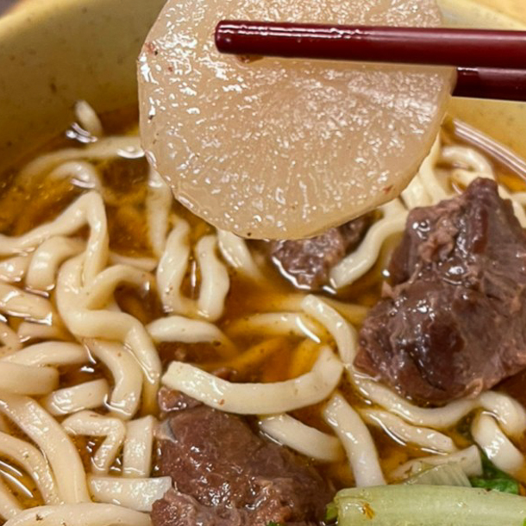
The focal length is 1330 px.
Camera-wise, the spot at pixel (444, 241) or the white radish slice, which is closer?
the white radish slice
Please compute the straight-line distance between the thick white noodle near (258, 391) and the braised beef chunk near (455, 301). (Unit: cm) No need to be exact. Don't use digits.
five centimetres
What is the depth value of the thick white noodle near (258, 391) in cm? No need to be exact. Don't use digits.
twenty-nine centimetres
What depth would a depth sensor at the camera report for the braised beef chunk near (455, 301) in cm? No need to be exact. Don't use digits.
twenty-nine centimetres
